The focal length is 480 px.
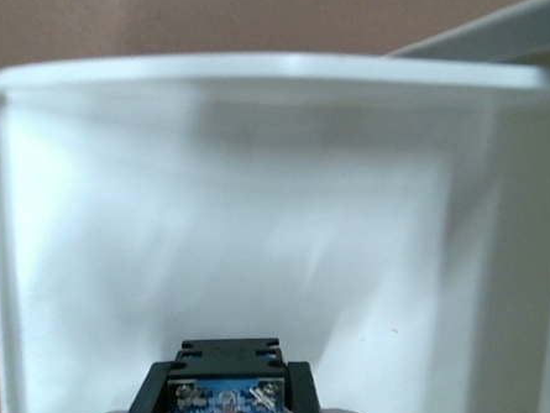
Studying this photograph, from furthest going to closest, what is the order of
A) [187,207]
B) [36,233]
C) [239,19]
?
[239,19] > [187,207] > [36,233]

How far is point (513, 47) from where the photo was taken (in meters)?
0.167

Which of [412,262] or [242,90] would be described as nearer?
[242,90]

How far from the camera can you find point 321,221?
209mm

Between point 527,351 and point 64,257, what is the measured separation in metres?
0.195

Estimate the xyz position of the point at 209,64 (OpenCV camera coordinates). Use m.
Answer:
(-0.029, -0.063, 0.214)

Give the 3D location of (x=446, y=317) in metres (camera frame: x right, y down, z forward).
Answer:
(0.078, 0.051, 0.219)

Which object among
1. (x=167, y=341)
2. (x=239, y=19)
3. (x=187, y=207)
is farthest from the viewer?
(x=239, y=19)

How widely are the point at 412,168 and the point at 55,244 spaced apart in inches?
5.60

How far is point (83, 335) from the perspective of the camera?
153 mm

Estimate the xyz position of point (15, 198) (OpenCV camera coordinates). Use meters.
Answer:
(-0.077, -0.002, 0.139)

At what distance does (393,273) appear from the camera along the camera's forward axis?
0.692ft

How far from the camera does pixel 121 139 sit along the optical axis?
16.1 cm

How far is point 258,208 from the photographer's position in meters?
0.213

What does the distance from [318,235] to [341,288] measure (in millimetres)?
26

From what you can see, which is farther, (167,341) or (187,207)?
(187,207)

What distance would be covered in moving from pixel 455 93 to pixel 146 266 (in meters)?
0.122

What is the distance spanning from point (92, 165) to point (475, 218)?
0.159 metres

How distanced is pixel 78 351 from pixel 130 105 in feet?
0.267

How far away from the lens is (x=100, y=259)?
0.161 meters

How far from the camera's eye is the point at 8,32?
20.3cm

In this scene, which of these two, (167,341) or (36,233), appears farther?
(167,341)

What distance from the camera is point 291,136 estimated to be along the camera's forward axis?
20.9 centimetres
